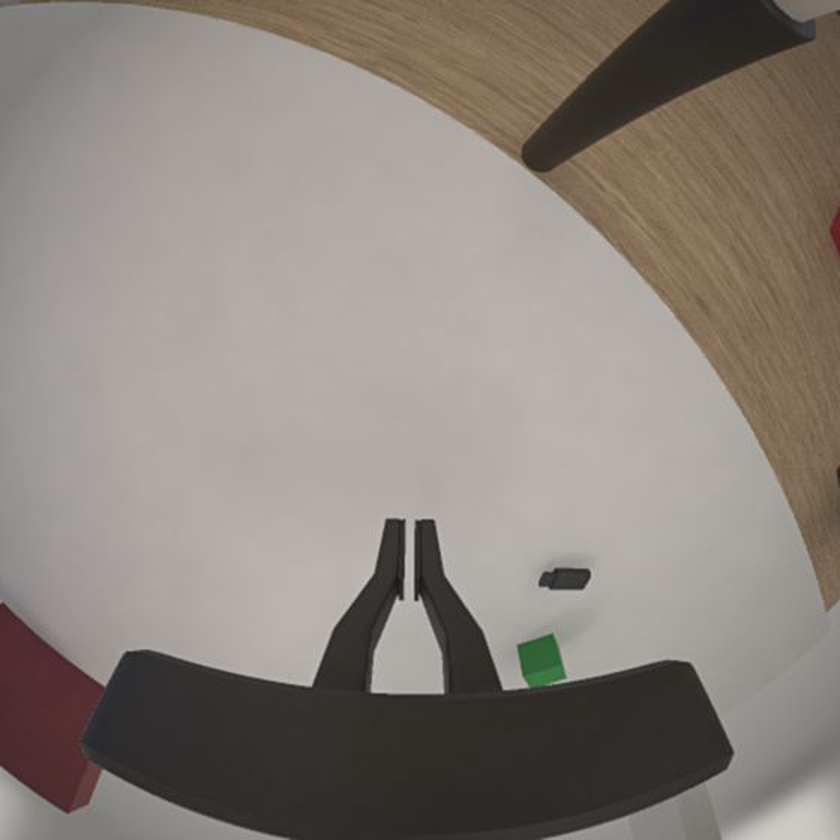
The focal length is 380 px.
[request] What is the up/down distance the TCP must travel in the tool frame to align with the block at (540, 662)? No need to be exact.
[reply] Aligning the fingers with the block at (540, 662), as seen in the wrist camera, takes a vertical move of 198 mm down.
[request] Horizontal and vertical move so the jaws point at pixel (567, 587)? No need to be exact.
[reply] Aligning the claw with pixel (567, 587) in the gripper's own frame takes 113 mm to the right and 112 mm down.
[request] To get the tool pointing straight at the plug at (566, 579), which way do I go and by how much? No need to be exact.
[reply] The end effector points straight at the plug at (566, 579) after shifting 110 mm to the right and 103 mm down.
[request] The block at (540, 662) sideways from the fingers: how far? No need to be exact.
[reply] Measured left/right from the fingertips, the block at (540, 662) sits 108 mm to the right.
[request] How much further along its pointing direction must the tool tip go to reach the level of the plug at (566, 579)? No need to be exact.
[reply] The axial distance from the jaws to the plug at (566, 579) is 57 mm.
